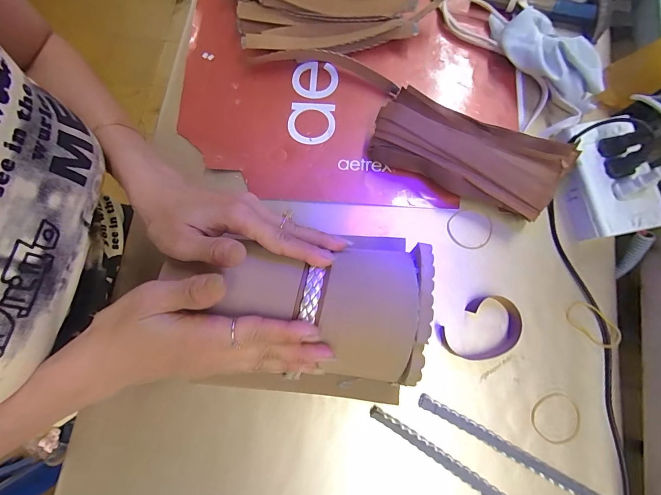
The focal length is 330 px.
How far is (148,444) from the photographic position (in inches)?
13.05

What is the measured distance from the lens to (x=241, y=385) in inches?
12.65

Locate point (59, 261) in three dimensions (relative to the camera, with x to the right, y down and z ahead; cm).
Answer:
(-17.8, 0.9, 21.7)

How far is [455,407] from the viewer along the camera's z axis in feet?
1.06

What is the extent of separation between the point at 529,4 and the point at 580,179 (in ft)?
0.74

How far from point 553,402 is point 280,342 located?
28.6 cm

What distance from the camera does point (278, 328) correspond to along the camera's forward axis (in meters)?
0.22

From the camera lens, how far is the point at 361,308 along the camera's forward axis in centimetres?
24.2

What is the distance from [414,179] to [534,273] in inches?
6.41

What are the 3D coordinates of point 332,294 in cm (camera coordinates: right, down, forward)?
(0.1, 3.5, 24.3)

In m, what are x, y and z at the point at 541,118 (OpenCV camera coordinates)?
(0.248, -0.151, 0.382)

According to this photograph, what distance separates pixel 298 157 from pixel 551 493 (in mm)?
416

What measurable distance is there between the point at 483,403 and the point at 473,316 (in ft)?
0.27

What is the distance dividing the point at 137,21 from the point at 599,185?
176.0 centimetres

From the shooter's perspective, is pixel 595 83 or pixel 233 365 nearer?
pixel 233 365

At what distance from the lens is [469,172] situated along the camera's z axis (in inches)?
12.89

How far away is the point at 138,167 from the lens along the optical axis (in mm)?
266

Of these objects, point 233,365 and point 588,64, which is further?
point 588,64

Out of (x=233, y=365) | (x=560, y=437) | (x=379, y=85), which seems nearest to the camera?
(x=233, y=365)

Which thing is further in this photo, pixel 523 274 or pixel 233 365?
pixel 523 274

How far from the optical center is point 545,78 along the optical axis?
37.1 centimetres

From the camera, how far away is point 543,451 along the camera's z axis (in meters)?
0.32

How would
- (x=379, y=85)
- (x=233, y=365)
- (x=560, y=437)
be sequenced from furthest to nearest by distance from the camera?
(x=379, y=85) → (x=560, y=437) → (x=233, y=365)
